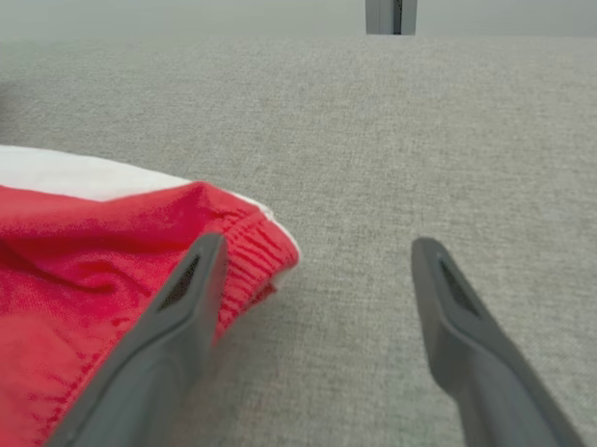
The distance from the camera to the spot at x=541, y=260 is 0.149 m.
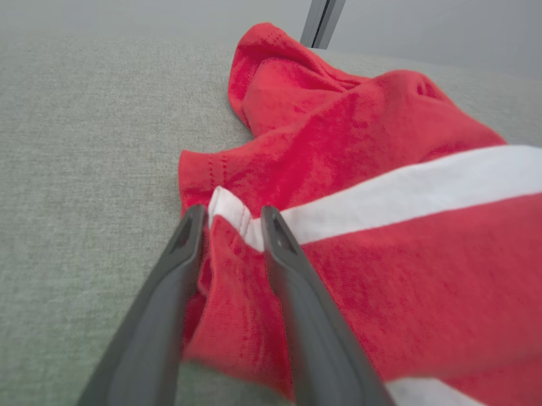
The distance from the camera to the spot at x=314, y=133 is 0.121 m.
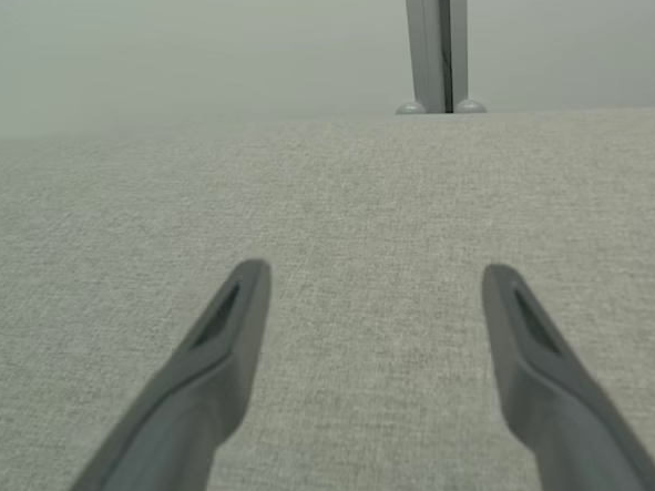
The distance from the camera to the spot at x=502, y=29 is 0.571 m.
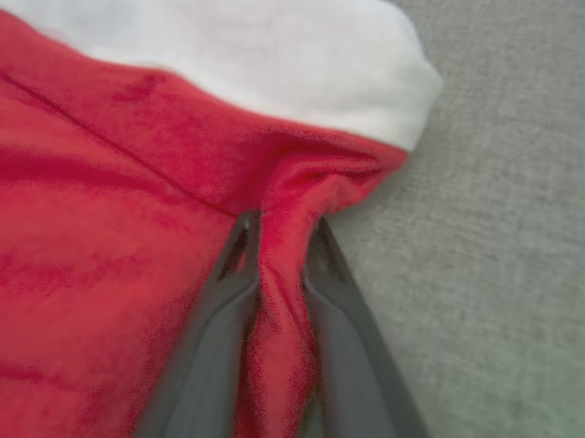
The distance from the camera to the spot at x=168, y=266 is 0.088 m.
